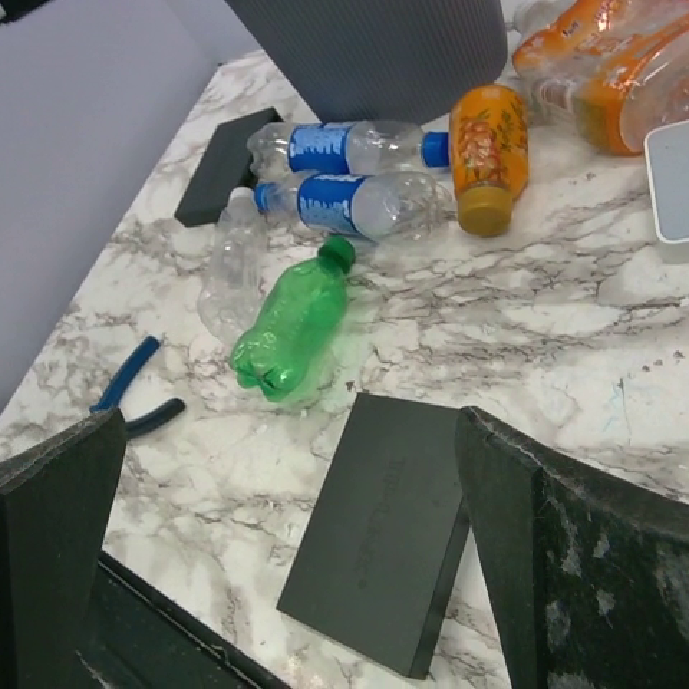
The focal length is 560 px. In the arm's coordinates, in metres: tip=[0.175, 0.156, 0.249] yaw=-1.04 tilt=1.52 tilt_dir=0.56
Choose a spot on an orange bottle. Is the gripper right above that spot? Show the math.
Orange bottle: pixel (487, 139)
Where the gripper would land: (523, 598)
Gap right in the picture ≈ 0.062 m (measured parallel to the ground, though from here the point appears left of the landing spot)
Gap up in the picture ≈ 0.302 m
Picture right, in the arm's axes = (cos(yaw), sin(yaw)) = (cos(-1.04), sin(-1.04)) = (0.506, -0.862)
Picture up, in the arm's axes = (-sin(yaw), cos(yaw)) = (0.862, 0.506)
Move = gap right × picture right + gap up × picture up = 0.062 × (0.506, -0.862) + 0.302 × (0.862, 0.506) = (0.292, 0.099) m
Target = tip + move = (0.175, 0.156) + (0.292, 0.099) = (0.467, 0.255) m
Distance to move = √(0.292² + 0.099²) = 0.308 m
Lined up (within 0.02 m)? 0.308 ≥ 0.02, so no
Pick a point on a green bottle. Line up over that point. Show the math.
Green bottle: pixel (293, 323)
Where the gripper would land: (523, 598)
Gap right in the picture ≈ -0.116 m
Gap up in the picture ≈ 0.207 m
Picture right, in the arm's axes = (cos(yaw), sin(yaw)) = (cos(-1.04), sin(-1.04)) = (0.506, -0.862)
Picture up, in the arm's axes = (-sin(yaw), cos(yaw)) = (0.862, 0.506)
Move = gap right × picture right + gap up × picture up = -0.116 × (0.506, -0.862) + 0.207 × (0.862, 0.506) = (0.120, 0.205) m
Target = tip + move = (0.175, 0.156) + (0.120, 0.205) = (0.295, 0.361) m
Distance to move = √(0.120² + 0.205²) = 0.238 m
Lined up to begin with (within 0.02 m)? 0.238 ≥ 0.02, so no
